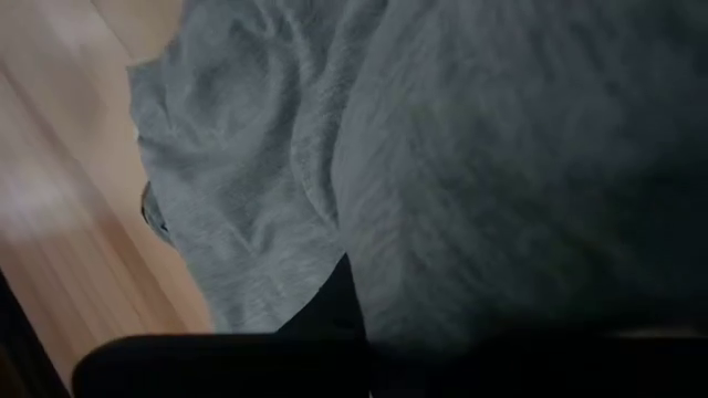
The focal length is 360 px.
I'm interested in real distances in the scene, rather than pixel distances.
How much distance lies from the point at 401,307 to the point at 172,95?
0.583 ft

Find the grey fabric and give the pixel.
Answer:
(444,144)

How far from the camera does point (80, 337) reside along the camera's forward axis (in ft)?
1.15

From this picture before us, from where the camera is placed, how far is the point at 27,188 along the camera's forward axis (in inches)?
13.43

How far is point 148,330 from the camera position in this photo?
27.8cm

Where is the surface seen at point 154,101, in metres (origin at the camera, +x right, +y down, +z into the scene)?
(-0.113, -0.057, 0.198)

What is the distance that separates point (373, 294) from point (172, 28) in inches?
7.92

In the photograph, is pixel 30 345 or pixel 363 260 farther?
pixel 30 345

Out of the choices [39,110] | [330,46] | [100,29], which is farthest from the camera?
[39,110]

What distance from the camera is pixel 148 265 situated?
0.26m

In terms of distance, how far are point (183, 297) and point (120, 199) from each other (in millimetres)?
88

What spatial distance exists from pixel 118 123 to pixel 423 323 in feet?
0.85

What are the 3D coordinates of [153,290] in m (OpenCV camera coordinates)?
(-0.150, 0.064, 0.262)

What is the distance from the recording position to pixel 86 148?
0.883 feet

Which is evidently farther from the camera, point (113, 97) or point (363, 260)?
point (113, 97)

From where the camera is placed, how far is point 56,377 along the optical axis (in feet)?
1.31

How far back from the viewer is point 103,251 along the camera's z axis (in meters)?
0.29

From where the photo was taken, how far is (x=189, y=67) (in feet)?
0.58
